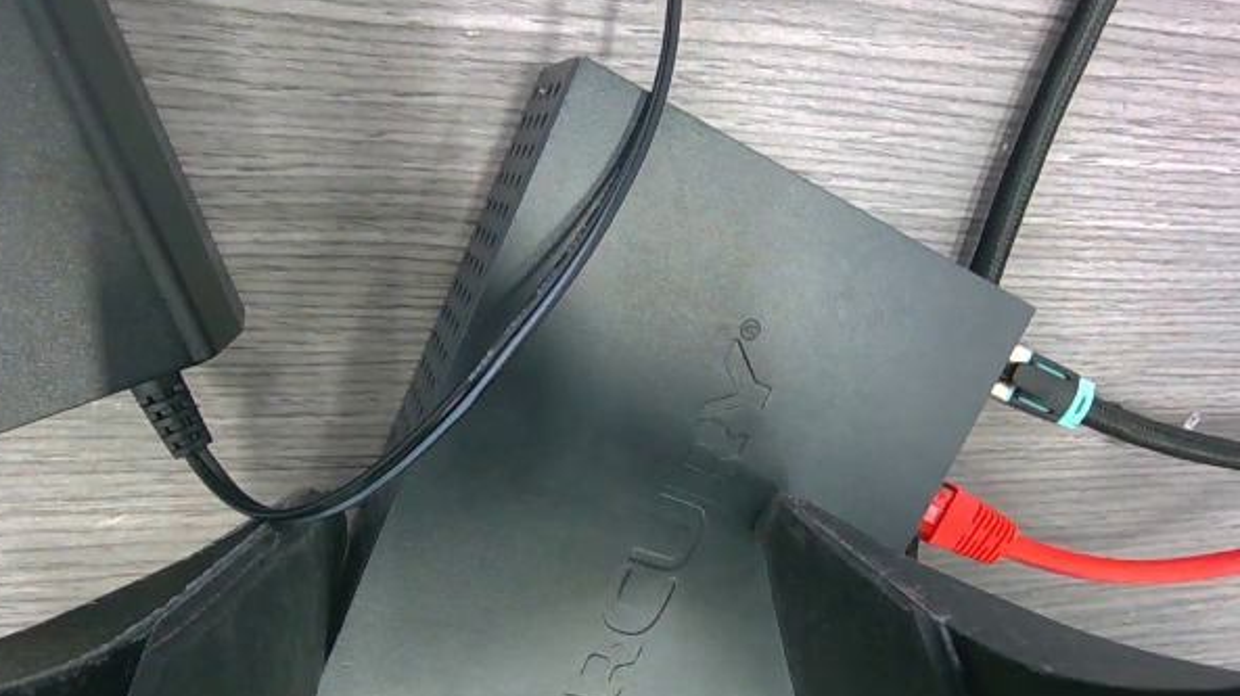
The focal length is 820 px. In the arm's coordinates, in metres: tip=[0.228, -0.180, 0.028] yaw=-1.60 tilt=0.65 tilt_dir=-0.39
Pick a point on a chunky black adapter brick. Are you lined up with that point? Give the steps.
Chunky black adapter brick: pixel (28, 136)
Going straight down, the gripper lands at: (554, 514)
Error right in the image ≈ -0.069 m
Error up in the image ≈ 0.064 m
Image right, in the arm's axes = (cos(yaw), sin(yaw)) = (cos(-1.60), sin(-1.60)) = (-0.029, -1.000)
Image up, in the arm's axes = (-sin(yaw), cos(yaw)) = (1.000, -0.029)
Move = error right · image right + error up · image up = -0.069 · (-0.029, -1.000) + 0.064 · (1.000, -0.029) = (0.066, 0.067) m
New position = tip + move = (0.228, -0.180) + (0.066, 0.067) = (0.294, -0.113) m
Distance to move = √(0.066² + 0.067²) = 0.094 m
Lined up (within 0.02 m)? 0.094 ≥ 0.02, so no
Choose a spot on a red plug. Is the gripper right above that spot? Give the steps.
Red plug: pixel (969, 525)
Going straight down, the gripper lands at: (554, 514)
Error right in the image ≈ 0.091 m
Error up in the image ≈ -0.011 m
Image right, in the arm's axes = (cos(yaw), sin(yaw)) = (cos(-1.60), sin(-1.60)) = (-0.029, -1.000)
Image up, in the arm's axes = (-sin(yaw), cos(yaw)) = (1.000, -0.029)
Move = error right · image right + error up · image up = 0.091 · (-0.029, -1.000) + (-0.011) · (1.000, -0.029) = (-0.014, -0.091) m
New position = tip + move = (0.228, -0.180) + (-0.014, -0.091) = (0.214, -0.271) m
Distance to move = √((-0.014)² + (-0.091)²) = 0.092 m
Lined up (within 0.02 m)? 0.092 ≥ 0.02, so no
